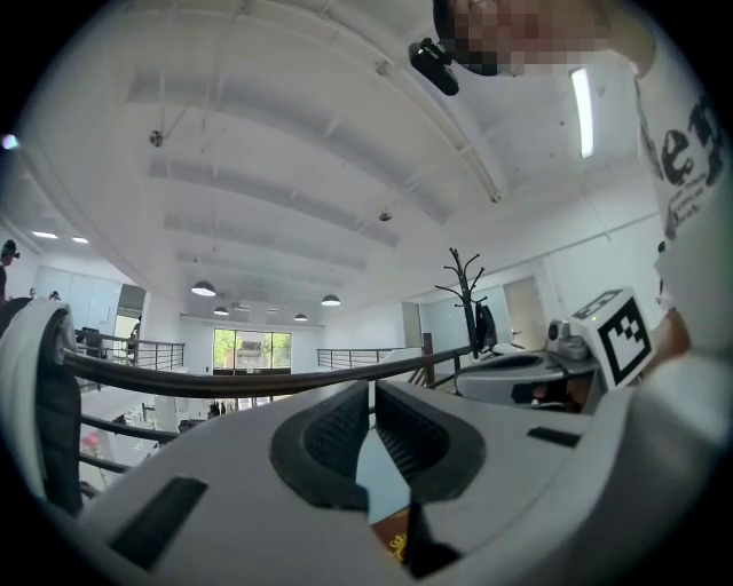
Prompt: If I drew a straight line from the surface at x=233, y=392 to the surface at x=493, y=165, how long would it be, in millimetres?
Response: approximately 3604 millimetres

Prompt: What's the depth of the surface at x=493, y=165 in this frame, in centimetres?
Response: approximately 191.2 centimetres

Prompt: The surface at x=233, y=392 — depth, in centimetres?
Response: approximately 46.8 centimetres

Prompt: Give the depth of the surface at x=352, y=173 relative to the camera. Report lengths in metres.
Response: approximately 2.432 metres

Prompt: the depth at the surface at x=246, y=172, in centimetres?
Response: approximately 214.0 centimetres

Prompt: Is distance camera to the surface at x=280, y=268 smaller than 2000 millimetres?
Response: no

